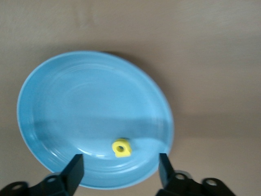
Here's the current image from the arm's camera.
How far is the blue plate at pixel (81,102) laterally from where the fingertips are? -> 2.2 in left
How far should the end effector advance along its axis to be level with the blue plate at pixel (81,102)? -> 1.8 in
